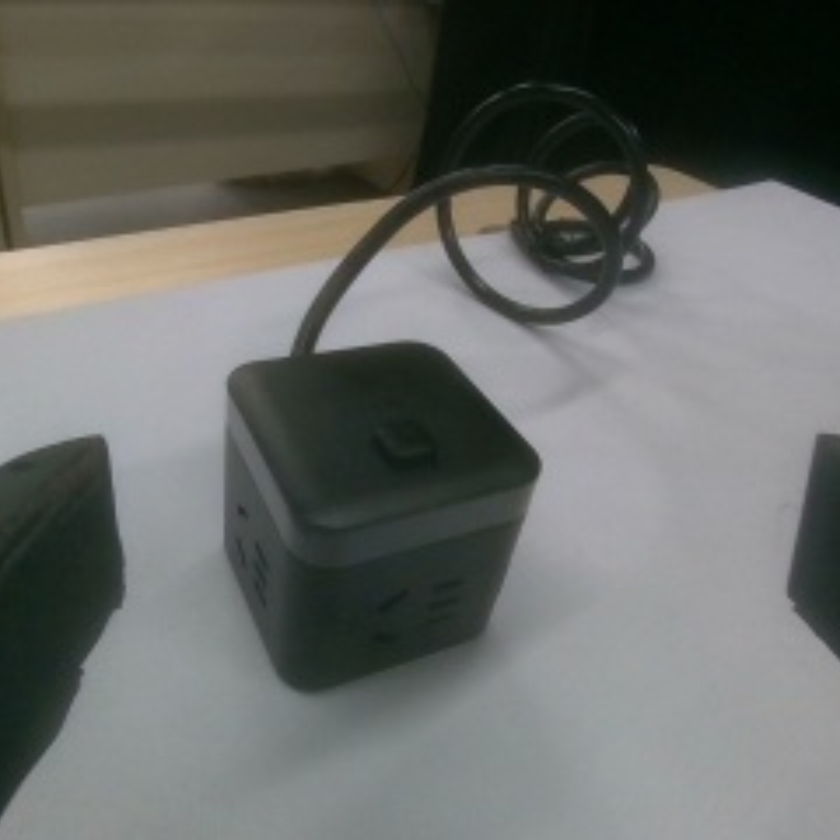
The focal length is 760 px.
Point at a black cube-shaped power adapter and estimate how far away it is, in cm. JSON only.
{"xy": [379, 463], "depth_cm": 16.1}
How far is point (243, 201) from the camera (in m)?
1.871
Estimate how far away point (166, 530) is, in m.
0.214
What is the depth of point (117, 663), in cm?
17.8
